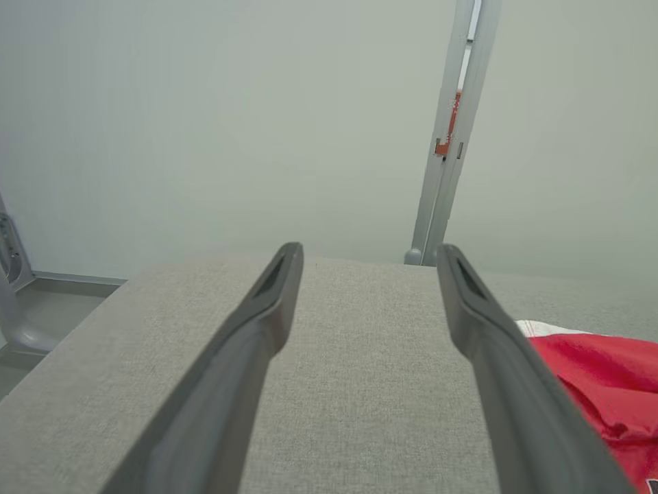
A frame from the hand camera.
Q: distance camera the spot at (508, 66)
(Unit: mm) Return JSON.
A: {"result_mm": 594}
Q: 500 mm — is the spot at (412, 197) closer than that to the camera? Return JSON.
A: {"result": false}
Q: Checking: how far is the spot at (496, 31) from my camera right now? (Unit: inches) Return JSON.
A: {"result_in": 22.5}
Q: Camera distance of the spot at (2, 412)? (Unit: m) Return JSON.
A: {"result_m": 0.287}
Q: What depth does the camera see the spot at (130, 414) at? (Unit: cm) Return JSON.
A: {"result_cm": 27.7}
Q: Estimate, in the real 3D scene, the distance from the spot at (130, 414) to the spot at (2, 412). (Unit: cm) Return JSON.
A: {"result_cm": 11.3}
